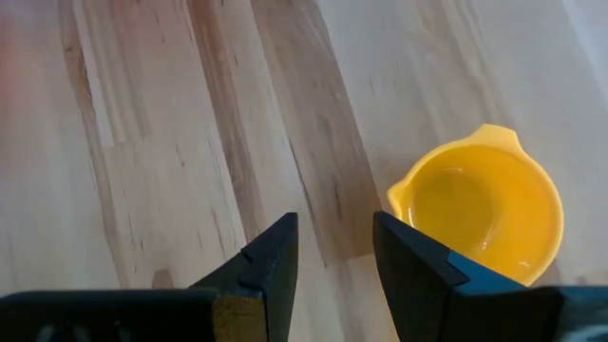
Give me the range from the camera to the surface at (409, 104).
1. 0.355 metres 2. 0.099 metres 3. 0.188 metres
3.

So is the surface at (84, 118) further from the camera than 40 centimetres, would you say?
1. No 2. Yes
1.

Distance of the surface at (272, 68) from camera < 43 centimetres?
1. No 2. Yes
2.

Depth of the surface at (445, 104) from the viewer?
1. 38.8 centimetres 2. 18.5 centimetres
2.

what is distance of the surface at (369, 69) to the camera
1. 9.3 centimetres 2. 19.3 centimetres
2.

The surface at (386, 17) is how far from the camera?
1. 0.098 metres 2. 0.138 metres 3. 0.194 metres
3.

